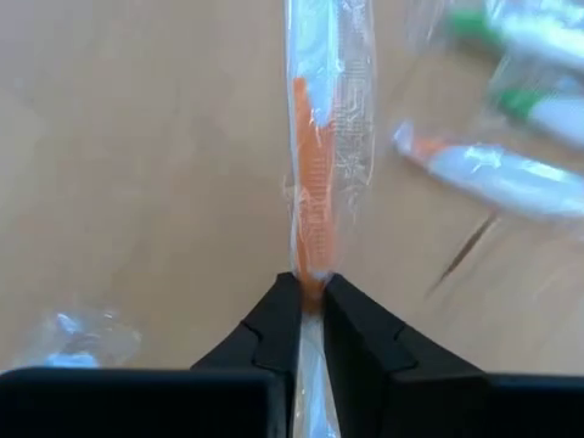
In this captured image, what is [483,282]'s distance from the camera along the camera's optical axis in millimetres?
140

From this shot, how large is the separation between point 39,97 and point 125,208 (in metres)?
0.046

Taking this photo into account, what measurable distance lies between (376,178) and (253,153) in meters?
0.042

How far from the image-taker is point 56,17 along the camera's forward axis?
0.409 ft

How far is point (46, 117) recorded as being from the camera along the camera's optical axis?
0.126 metres

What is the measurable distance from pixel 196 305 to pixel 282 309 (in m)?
0.062

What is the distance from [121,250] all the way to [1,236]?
41 millimetres

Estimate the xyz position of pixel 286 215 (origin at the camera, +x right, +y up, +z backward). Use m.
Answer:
(-0.002, 0.001, -0.134)

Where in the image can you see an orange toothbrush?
[313,183]

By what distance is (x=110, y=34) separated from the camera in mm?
126

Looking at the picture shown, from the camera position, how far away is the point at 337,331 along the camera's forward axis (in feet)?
0.272

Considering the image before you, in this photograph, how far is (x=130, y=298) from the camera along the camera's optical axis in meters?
0.132

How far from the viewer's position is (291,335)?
70mm

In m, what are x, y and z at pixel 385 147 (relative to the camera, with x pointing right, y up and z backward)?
(0.031, 0.024, -0.134)

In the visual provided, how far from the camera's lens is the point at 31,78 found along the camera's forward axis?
0.125 m
